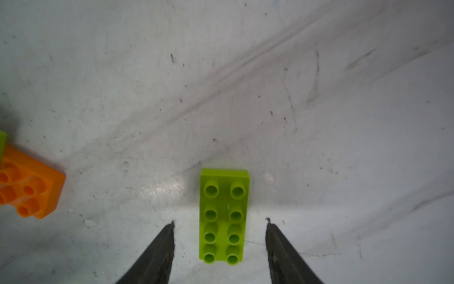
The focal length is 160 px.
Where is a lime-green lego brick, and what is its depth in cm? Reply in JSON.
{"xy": [224, 184], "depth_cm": 10.3}
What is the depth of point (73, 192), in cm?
11.6
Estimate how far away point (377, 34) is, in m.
0.090
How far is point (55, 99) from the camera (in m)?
0.101
